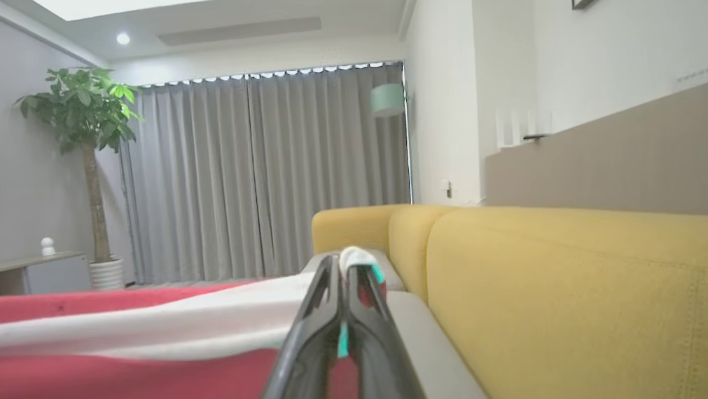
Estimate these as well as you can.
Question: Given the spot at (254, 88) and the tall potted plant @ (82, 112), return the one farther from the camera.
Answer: spot at (254, 88)

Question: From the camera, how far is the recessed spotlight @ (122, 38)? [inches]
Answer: 124.4

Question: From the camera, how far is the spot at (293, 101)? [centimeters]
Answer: 348.8

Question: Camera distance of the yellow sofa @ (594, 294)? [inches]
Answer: 16.5

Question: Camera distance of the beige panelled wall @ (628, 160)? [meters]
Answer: 0.763

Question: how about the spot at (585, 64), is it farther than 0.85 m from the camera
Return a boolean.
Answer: True

